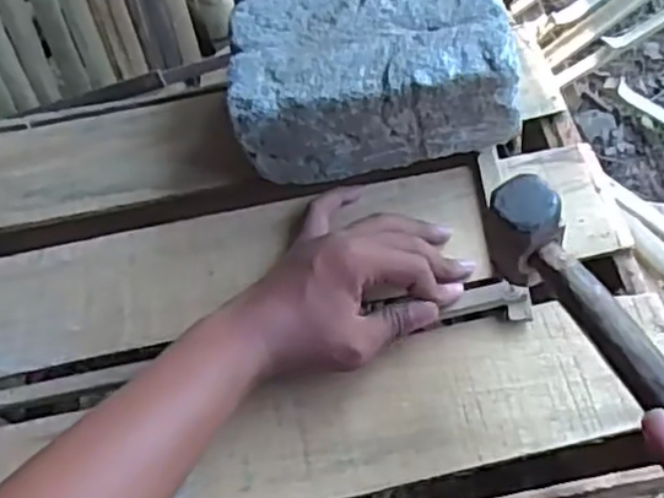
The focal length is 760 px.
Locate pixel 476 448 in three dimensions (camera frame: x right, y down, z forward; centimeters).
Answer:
(8.9, 12.2, 47.5)

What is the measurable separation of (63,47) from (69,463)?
67.7 cm

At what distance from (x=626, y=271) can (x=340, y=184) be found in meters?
0.211

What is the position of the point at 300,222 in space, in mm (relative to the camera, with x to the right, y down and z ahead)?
(-22, -19, 542)

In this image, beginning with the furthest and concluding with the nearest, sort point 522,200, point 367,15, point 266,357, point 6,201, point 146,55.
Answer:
point 146,55, point 6,201, point 367,15, point 266,357, point 522,200

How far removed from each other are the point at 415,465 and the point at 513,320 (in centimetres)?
11.4

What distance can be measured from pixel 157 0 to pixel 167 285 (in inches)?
19.33

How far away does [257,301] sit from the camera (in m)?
0.476

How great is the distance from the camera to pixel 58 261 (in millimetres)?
556

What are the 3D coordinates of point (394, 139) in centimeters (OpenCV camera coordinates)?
(4.4, -7.7, 52.5)

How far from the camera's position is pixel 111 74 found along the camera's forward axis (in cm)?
94.2

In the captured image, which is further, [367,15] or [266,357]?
[367,15]

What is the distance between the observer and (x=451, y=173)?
56.8 centimetres

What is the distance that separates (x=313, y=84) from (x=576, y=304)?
0.219 m

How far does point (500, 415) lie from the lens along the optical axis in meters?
0.482

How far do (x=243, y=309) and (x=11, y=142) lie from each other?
277mm

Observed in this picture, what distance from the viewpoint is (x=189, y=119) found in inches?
24.17

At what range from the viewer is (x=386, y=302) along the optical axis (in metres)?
0.488

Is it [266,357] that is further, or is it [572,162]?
[572,162]

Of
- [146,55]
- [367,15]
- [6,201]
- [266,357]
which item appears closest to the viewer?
[266,357]

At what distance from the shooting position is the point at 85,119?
625 millimetres

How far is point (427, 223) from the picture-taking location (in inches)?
20.81

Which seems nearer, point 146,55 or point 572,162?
point 572,162
